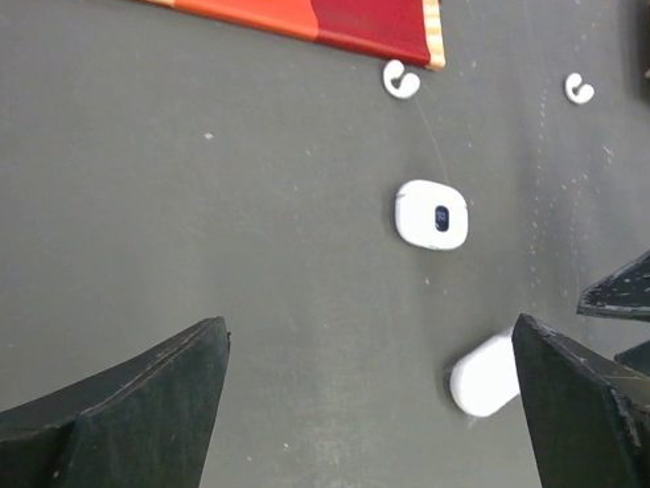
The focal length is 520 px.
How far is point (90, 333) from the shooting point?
0.263m

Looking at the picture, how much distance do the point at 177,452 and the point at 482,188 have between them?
331mm

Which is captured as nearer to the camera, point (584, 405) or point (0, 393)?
point (584, 405)

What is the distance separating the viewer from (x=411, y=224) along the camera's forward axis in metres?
0.335

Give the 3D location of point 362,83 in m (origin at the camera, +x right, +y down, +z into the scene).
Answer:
(0.027, -0.114, 0.373)

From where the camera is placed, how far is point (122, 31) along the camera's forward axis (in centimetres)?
31.1

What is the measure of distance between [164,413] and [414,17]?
369 millimetres

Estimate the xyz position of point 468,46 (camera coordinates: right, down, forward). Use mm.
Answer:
(120, -165, 428)

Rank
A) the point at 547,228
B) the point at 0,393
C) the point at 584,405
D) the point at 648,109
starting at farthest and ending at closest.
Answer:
the point at 648,109
the point at 547,228
the point at 0,393
the point at 584,405

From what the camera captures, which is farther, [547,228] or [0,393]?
[547,228]

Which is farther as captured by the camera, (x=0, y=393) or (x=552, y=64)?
(x=552, y=64)

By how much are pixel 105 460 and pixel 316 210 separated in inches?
9.99

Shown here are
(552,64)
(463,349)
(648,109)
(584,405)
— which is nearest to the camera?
(584,405)

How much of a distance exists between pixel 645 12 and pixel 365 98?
41.8 centimetres

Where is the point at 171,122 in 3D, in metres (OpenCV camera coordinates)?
(-0.089, -0.070, 0.309)

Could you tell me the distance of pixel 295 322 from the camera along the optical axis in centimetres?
30.6

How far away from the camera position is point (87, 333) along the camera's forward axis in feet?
0.860

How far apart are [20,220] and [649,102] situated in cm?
57.1

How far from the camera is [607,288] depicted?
0.875 ft

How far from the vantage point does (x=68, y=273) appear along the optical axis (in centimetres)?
26.6

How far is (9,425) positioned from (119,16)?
294 mm

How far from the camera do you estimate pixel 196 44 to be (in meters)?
0.328

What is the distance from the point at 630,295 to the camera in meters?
0.256
